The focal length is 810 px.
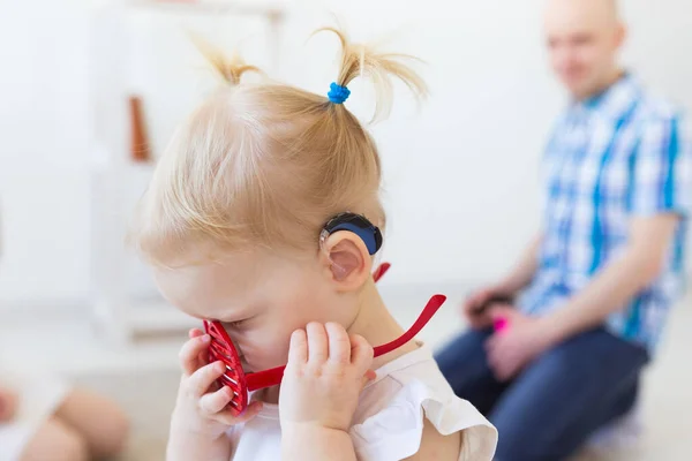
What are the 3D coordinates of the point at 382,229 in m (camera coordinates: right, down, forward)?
(0.03, 0.00, 0.72)

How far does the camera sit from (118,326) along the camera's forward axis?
2.40 metres

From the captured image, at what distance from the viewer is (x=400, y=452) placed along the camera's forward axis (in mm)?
629

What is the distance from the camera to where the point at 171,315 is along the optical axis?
8.47 feet

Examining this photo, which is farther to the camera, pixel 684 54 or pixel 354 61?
pixel 684 54

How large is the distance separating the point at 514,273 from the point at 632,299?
0.26 meters

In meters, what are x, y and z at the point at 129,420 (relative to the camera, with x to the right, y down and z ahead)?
(-0.48, 0.42, 1.78)

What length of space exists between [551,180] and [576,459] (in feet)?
1.85

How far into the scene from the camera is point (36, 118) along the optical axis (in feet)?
8.50

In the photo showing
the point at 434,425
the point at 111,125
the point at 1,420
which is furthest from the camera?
the point at 111,125

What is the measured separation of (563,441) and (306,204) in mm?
1055

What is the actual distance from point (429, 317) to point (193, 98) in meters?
2.01

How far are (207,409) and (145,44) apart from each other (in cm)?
215

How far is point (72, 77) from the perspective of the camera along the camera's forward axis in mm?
2607

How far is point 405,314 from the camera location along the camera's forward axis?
194 cm

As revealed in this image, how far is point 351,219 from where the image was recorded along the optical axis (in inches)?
24.7

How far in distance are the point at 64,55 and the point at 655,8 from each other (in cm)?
222

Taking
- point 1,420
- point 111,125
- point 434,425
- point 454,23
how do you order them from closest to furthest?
point 434,425, point 1,420, point 111,125, point 454,23

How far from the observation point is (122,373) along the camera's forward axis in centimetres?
214

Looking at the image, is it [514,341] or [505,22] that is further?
[505,22]

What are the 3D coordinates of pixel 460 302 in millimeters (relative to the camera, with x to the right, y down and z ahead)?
(425, 267, 2998)

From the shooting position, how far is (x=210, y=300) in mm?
636
